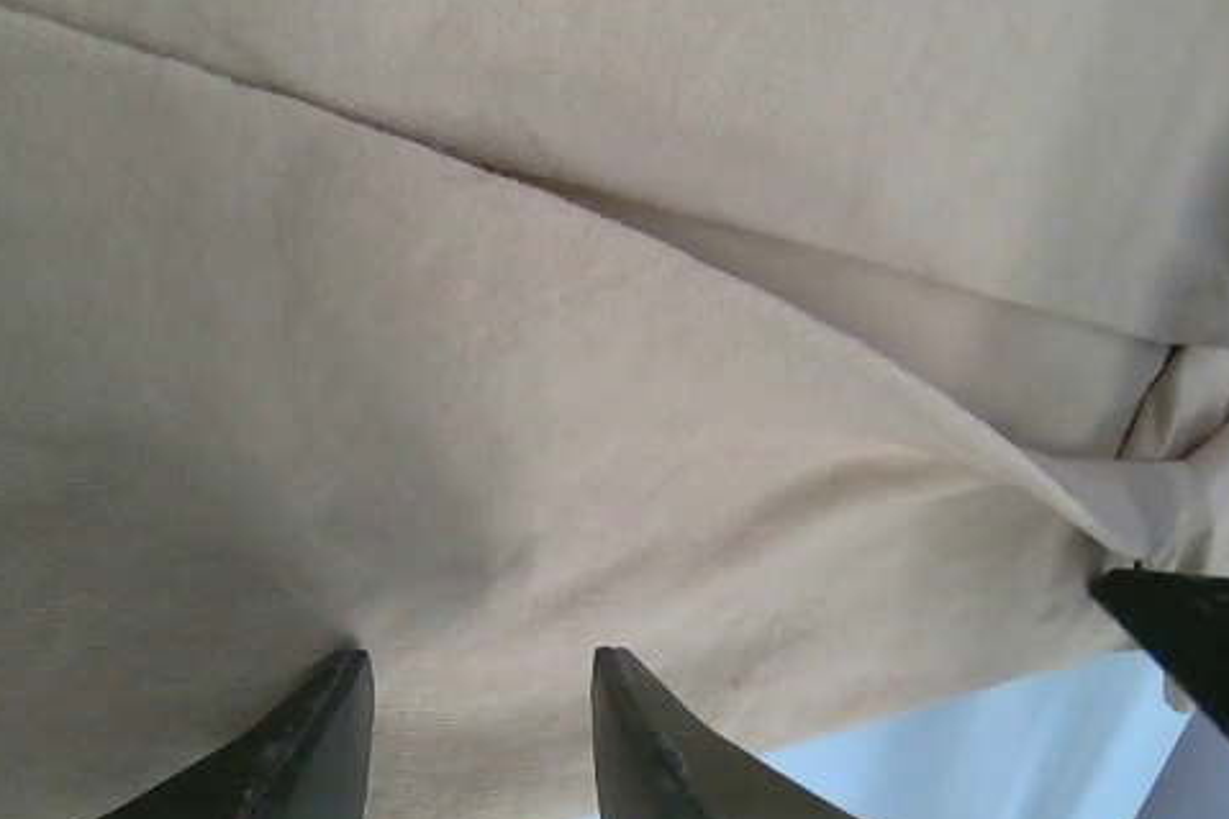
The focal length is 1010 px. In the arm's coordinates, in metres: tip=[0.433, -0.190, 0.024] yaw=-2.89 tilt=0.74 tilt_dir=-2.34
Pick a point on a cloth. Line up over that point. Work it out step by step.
Cloth: at (170, 394)
Where the gripper would land: (424, 636)
Offset right in the image ≈ -0.034 m
Offset up in the image ≈ 0.049 m
Image right, in the arm's axes = (cos(yaw), sin(yaw)) = (cos(-2.89), sin(-2.89)) = (-0.969, -0.249)
Image up, in the arm's axes = (-sin(yaw), cos(yaw)) = (0.249, -0.969)
Move = offset right × image right + offset up × image up = -0.034 × (-0.969, -0.249) + 0.049 × (0.249, -0.969) = (0.045, -0.039) m
New position = tip + move = (0.433, -0.190) + (0.045, -0.039) = (0.478, -0.229) m
Distance to move = √(0.045² + (-0.039)²) = 0.060 m
Already lined up (within 0.02 m)? 0.060 ≥ 0.02, so no
